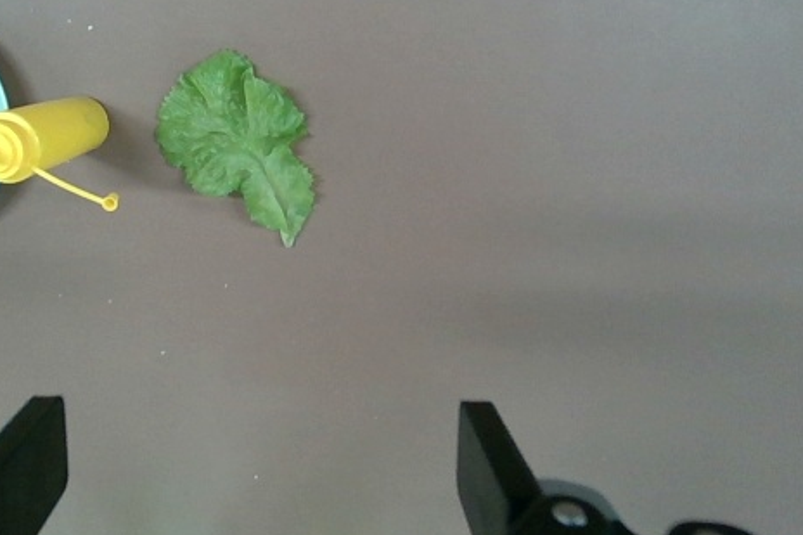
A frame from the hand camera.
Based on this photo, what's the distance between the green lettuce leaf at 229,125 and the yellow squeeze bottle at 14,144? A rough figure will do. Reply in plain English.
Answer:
They're about 178mm apart.
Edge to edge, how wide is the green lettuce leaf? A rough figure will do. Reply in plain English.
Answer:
Looks like 139mm.
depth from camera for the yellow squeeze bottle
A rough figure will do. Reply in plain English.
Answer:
Somewhere near 428mm.
